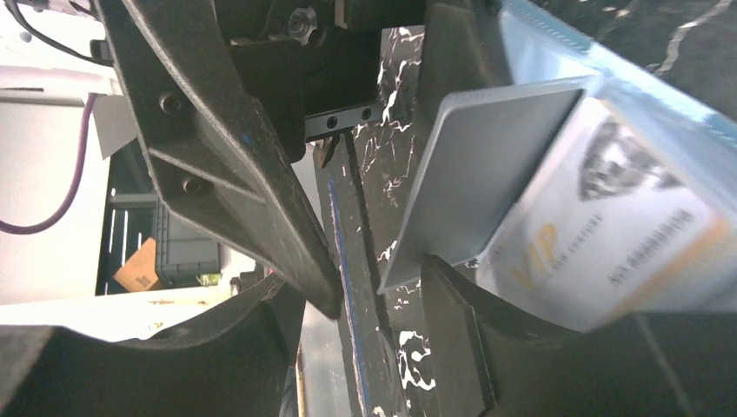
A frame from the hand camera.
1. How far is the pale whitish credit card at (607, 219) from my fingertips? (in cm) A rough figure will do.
Something like 8 centimeters.
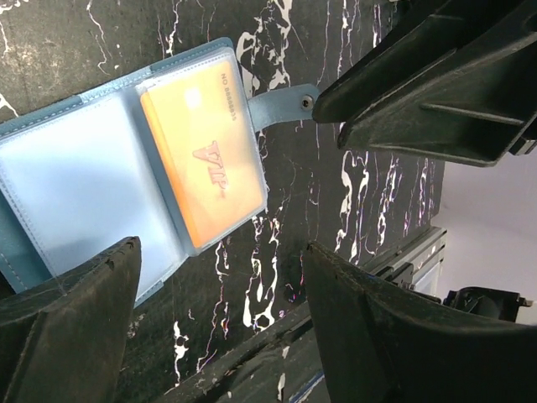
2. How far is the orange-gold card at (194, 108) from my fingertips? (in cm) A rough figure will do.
Something like 7 centimeters.
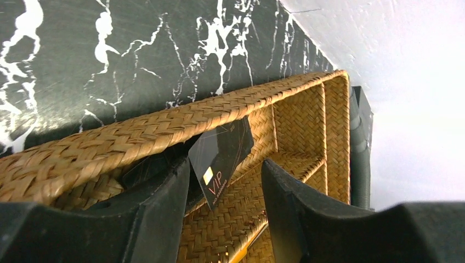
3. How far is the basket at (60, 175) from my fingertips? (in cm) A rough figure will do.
Something like 9 centimeters.
